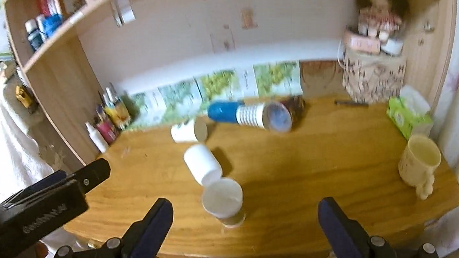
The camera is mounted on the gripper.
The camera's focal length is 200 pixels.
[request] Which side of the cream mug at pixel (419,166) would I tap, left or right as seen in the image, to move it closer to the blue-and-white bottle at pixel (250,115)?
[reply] Right.
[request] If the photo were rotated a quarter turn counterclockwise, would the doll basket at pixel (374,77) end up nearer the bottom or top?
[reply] Top.
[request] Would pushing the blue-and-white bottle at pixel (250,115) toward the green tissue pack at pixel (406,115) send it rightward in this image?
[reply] Yes.
